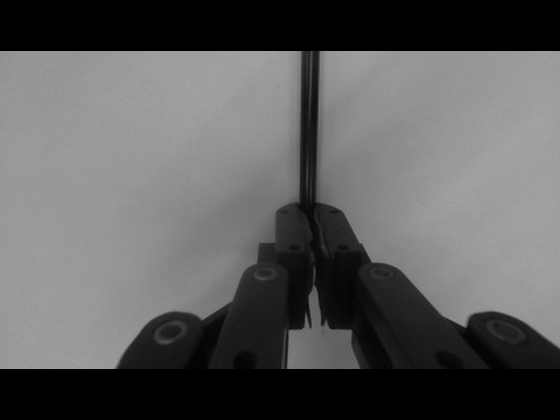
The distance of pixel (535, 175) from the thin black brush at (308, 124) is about 91mm.
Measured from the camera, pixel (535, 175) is 110mm away.
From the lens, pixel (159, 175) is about 100mm away.
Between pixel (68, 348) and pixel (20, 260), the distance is 38mm.
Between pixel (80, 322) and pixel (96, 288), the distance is 15mm.
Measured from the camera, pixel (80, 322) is 109mm away.
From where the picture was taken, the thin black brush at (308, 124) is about 99mm away.
